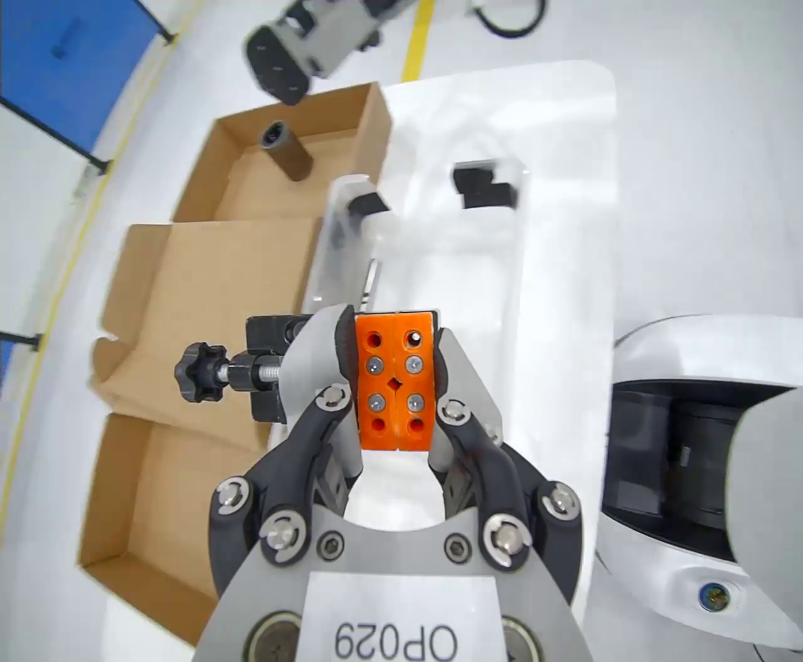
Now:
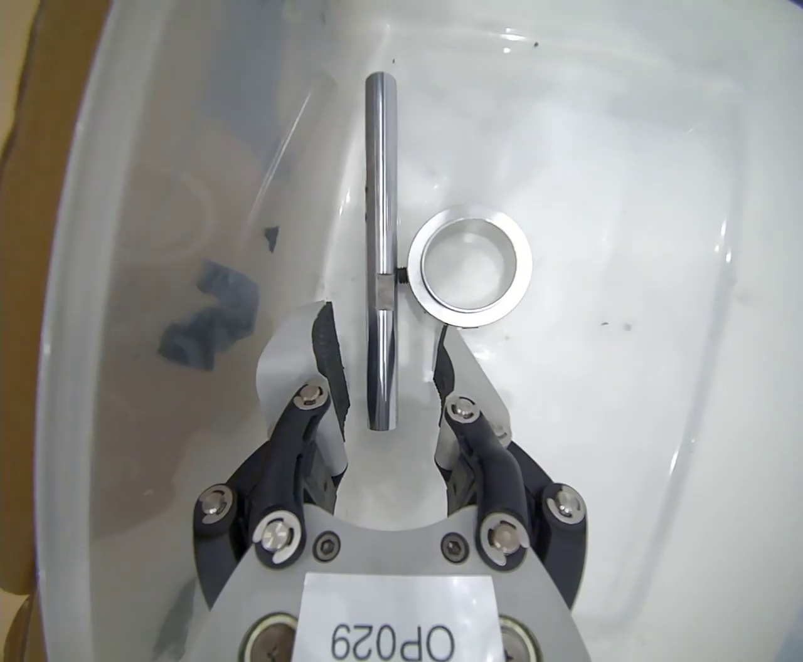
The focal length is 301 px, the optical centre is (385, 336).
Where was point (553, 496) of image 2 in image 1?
on the gripper
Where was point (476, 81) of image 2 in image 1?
[408, 251]
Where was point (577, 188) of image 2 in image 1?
[443, 282]
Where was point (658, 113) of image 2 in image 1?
[474, 251]
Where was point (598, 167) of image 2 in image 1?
[450, 274]
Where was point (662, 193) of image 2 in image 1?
[476, 279]
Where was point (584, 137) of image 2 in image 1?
[445, 264]
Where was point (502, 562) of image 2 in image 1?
on the gripper
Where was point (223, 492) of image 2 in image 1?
on the gripper
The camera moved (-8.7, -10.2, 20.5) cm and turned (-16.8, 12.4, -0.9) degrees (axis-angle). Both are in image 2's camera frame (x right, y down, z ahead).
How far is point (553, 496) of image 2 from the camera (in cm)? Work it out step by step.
In image 1: it moves with the camera, so can't triangulate
Estimated depth ≈ 7.0 cm
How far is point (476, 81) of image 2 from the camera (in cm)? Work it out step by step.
In image 1: (408, 251)
Lens distortion: too large to triangulate
Estimated depth ≈ 12.6 cm
